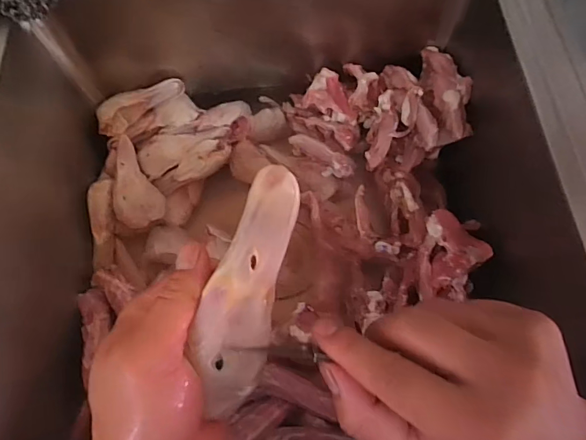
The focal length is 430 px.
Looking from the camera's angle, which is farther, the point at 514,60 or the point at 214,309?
the point at 514,60

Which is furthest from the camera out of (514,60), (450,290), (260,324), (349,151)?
(349,151)

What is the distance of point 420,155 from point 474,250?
15.3 cm

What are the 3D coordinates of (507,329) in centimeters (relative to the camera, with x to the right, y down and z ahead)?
(9.7, 4.9, 19.4)

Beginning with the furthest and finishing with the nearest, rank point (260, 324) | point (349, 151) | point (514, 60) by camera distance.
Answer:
1. point (349, 151)
2. point (514, 60)
3. point (260, 324)

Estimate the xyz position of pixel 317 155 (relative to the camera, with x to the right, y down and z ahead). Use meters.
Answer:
(0.034, -0.088, 0.591)

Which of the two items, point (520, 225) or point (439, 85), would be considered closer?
point (520, 225)

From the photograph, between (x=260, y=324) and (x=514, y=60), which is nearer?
(x=260, y=324)

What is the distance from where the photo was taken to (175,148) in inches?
23.37

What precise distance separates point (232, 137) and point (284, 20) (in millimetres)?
184

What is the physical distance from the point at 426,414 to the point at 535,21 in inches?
16.02

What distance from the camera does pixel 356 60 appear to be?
0.615 m

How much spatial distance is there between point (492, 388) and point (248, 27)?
23.44 inches

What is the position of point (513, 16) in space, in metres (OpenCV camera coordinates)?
(0.217, -0.201, 0.424)

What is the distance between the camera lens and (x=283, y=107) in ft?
2.115

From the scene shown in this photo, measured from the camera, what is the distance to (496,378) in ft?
0.575

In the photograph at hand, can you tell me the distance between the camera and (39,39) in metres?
0.502

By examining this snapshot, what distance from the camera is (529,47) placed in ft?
1.340

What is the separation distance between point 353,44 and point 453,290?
364mm

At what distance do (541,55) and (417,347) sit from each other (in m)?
0.343

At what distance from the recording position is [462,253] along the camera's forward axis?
46.0cm

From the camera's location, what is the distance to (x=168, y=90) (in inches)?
24.03

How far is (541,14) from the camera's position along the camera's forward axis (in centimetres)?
42.4
